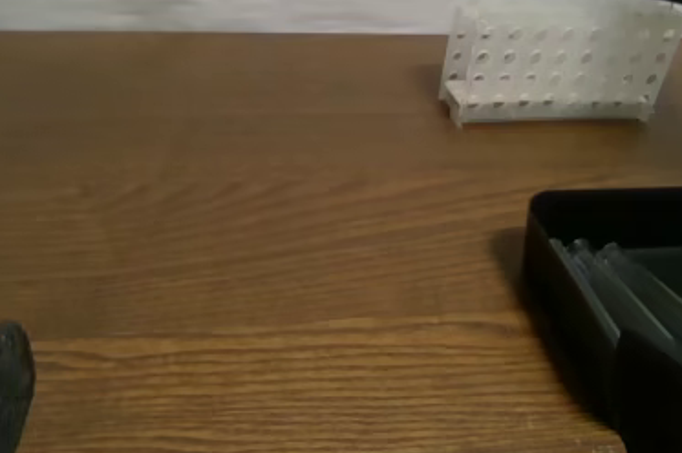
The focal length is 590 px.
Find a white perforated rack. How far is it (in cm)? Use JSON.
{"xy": [554, 55], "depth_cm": 45.7}
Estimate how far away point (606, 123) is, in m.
0.50
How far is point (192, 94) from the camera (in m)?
0.50
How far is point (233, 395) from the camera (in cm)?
26.8
